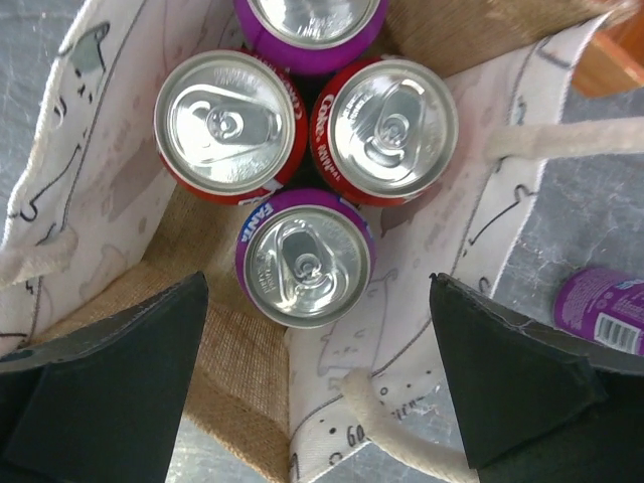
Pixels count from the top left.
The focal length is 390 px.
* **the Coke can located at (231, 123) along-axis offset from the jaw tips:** 2 inches
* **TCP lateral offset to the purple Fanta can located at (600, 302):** Right: 7 inches
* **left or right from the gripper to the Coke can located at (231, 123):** Left
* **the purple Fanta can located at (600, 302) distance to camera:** 10 inches
